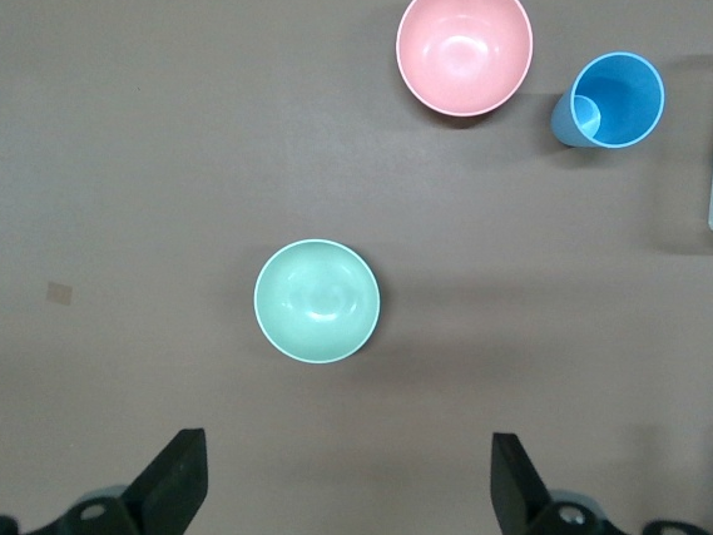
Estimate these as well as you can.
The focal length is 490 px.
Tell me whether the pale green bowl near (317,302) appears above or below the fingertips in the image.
Above.
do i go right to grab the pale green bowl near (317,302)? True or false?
False.
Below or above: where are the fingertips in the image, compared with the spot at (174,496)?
Above.
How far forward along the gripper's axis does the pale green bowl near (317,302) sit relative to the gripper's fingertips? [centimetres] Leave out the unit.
40.1
